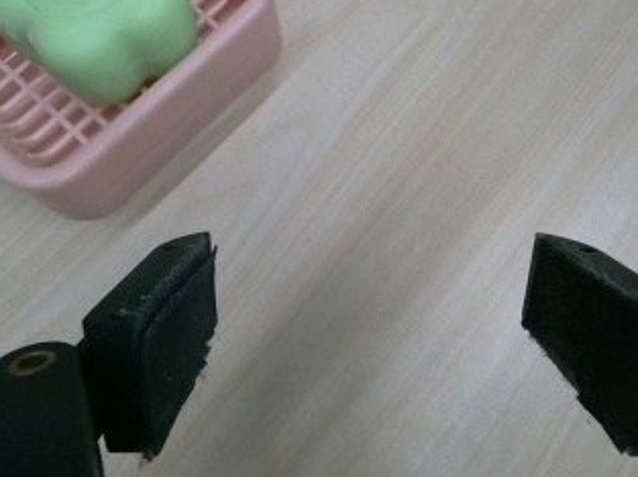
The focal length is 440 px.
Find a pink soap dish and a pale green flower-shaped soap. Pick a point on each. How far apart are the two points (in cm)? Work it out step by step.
Pink soap dish: at (78, 151), depth ≈ 14.6 cm
Pale green flower-shaped soap: at (104, 35), depth ≈ 13.7 cm
Gap across the image ≈ 3.7 cm
Depth gap = 14.6 - 13.7 = 0.9 cm
Total distance = √(gap across the image² + depth gap²) = √(3.7² + 0.9²) = 3.8 cm
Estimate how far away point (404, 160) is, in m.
0.185
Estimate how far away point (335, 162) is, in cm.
18.3
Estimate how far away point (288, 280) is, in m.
0.171
